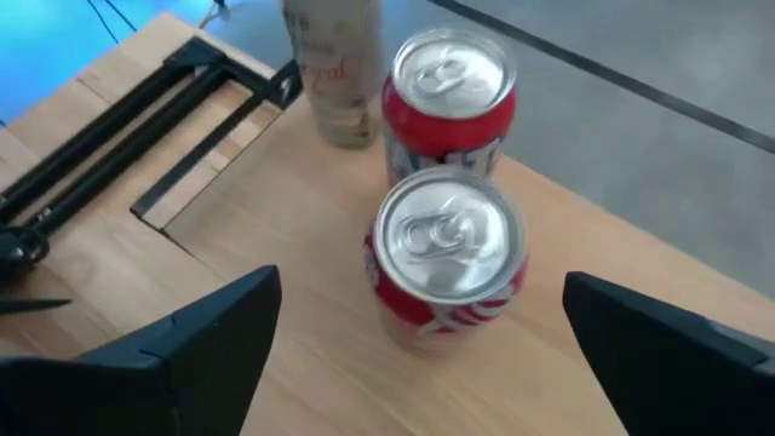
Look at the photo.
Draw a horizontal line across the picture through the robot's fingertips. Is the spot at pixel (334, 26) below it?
no
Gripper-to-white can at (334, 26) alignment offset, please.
left: 1.7 inches and up: 3.1 inches
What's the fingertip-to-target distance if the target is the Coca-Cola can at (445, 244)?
around 1.5 inches
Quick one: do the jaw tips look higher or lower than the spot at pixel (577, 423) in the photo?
higher
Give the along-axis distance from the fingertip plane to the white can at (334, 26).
around 5.3 inches
